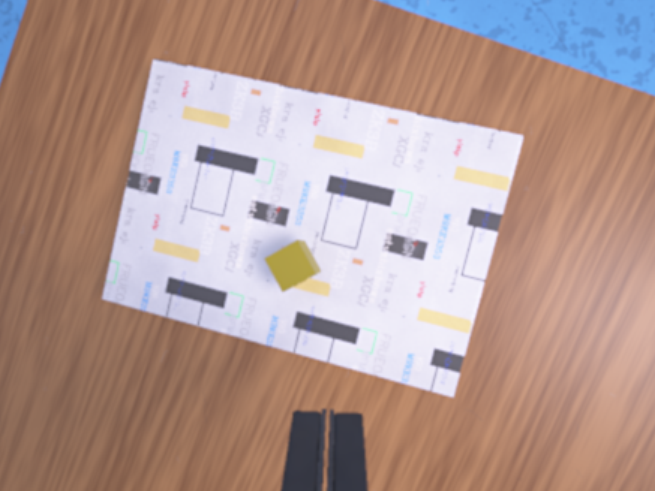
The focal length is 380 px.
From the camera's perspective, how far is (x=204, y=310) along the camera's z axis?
20.6cm

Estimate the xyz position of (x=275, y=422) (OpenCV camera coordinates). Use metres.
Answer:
(-0.029, 0.101, 0.215)

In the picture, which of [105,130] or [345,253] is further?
[105,130]

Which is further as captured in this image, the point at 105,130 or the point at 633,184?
the point at 105,130

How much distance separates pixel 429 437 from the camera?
7.99 inches

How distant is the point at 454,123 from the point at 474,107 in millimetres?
22

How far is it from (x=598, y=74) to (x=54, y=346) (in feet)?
1.11

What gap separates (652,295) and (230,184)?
0.734 ft

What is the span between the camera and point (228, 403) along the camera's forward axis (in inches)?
8.59

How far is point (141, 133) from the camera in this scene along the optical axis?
0.21 meters

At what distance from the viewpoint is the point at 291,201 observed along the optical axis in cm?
20.0

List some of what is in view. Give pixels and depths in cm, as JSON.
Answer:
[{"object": "block", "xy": [293, 265], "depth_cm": 18.1}, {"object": "book", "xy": [328, 189], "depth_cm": 19.7}]

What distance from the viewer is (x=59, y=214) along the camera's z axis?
0.23m

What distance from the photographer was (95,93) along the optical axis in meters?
0.23

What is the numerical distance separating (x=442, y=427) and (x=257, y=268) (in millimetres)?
131

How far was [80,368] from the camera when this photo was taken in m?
0.23

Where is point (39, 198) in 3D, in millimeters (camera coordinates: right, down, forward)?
(-171, -28, 234)
